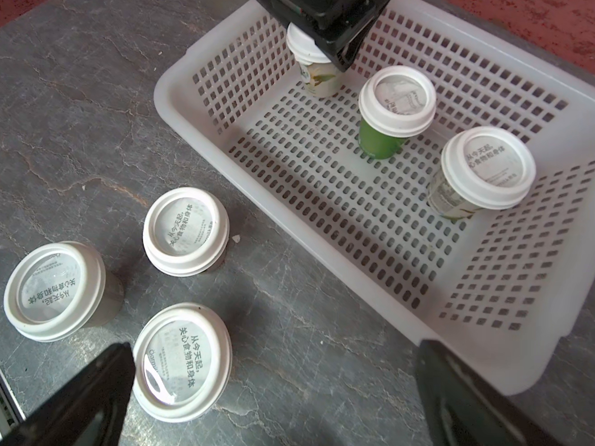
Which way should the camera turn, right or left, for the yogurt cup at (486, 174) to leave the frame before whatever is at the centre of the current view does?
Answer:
Left.
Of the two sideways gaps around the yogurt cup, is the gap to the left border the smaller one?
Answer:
No.
